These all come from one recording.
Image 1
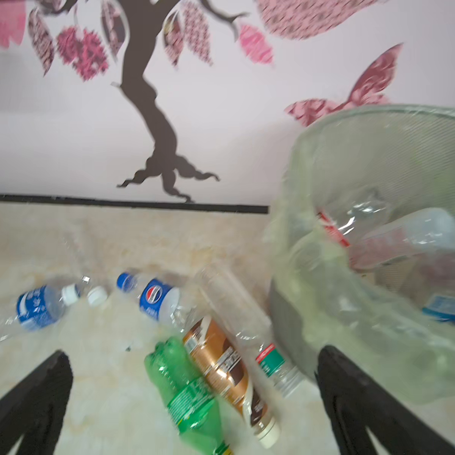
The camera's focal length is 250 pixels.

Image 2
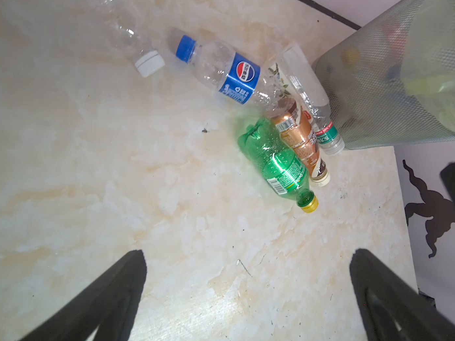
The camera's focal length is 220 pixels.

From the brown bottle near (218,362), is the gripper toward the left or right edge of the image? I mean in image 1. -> Left
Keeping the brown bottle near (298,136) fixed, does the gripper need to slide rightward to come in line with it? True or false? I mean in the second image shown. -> True
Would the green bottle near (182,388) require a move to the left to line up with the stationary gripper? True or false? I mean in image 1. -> False
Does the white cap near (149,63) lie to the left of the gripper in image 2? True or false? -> True
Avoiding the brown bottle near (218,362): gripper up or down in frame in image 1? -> Up
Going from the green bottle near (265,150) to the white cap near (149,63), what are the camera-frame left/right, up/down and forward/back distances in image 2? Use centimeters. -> Left 14.2 cm, up 9.9 cm and back 5.0 cm
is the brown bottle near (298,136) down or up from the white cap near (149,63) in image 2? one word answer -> Down
